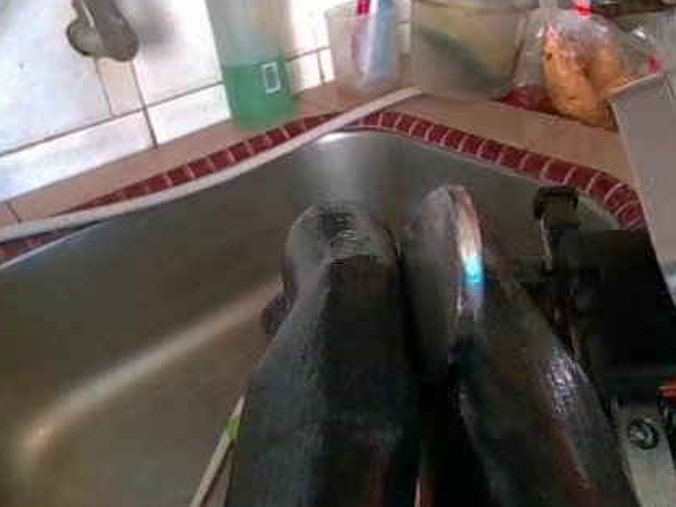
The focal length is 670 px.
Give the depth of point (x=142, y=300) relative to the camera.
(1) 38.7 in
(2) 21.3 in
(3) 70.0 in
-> (2)
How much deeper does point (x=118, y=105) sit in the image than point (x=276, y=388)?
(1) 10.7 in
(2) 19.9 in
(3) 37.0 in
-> (2)
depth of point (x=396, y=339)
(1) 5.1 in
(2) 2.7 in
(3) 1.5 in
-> (2)
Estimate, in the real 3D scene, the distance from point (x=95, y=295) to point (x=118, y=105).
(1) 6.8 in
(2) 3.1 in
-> (1)
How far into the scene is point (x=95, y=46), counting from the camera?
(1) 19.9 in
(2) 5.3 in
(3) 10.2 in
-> (1)
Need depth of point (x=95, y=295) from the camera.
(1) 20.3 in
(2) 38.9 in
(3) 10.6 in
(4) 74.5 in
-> (1)
